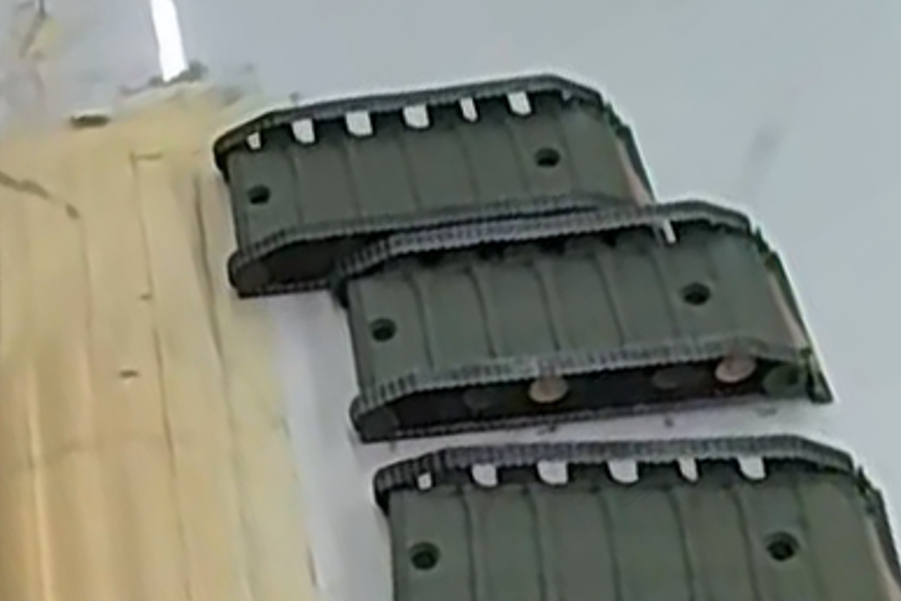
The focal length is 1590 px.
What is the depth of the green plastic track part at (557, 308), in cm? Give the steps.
Edge pixels: (351, 341), (796, 299)
Actual size ≈ 9.4 cm
Size in pixels = √((796 - 351)² + (341 - 299)²) = 447 px
Depth = focal length · actual size / size in pixels = 1590 · 9.4 / 447 = 33.4 cm
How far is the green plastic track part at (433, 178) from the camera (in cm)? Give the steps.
Edge pixels: (231, 209), (637, 146)
Actual size ≈ 9.4 cm
Size in pixels = √((637 - 231)² + (209 - 146)²) = 411 px
Depth = focal length · actual size / size in pixels = 1590 · 9.4 / 411 = 36.4 cm
